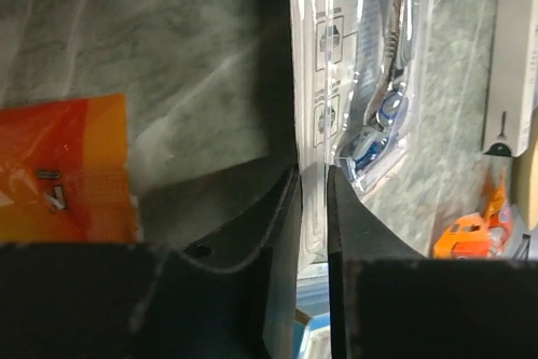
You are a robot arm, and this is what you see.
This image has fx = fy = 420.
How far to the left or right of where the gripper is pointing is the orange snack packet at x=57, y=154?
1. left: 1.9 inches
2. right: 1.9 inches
1.
